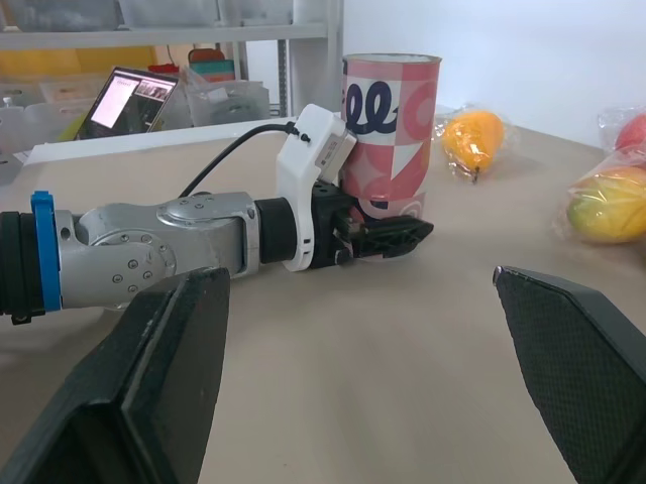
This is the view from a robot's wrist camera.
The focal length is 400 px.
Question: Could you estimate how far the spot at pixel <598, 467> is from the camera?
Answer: 6.5 centimeters

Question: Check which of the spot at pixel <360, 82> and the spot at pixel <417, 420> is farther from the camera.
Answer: the spot at pixel <360, 82>

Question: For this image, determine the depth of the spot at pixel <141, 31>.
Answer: 93.5 centimeters

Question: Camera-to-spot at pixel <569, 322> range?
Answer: 7.2 centimeters

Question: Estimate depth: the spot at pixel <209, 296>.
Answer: 8.2 centimeters

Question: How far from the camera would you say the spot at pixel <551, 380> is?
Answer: 7.8 centimeters

